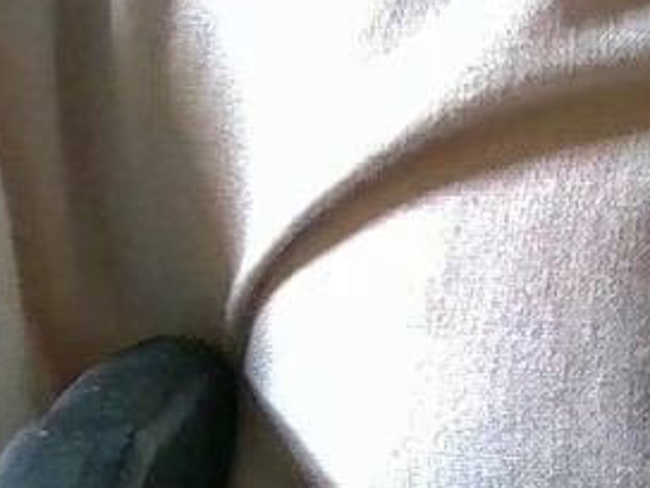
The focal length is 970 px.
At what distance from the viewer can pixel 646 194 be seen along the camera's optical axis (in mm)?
71

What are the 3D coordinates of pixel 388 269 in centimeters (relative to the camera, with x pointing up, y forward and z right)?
(-0.2, 8.0, 0.5)

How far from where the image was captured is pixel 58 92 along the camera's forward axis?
0.092 m

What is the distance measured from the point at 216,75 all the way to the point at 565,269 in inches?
1.43

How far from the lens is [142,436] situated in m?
0.076

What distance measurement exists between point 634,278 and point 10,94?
5.7 cm

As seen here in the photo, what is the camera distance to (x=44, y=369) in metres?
0.094

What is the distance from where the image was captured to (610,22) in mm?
71

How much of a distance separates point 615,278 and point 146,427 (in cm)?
3.8

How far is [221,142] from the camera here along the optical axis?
8.9cm

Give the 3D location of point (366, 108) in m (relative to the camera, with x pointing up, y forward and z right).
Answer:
(0.011, 0.079, 0.004)

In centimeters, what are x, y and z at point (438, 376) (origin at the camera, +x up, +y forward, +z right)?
(-1.1, 7.5, 0.9)

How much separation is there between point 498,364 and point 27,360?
4.4 cm

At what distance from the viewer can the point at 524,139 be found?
0.075 metres

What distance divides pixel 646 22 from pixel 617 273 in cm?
1.9

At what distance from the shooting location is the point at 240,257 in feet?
0.294

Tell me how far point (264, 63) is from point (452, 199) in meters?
0.022

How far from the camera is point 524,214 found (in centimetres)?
7.5
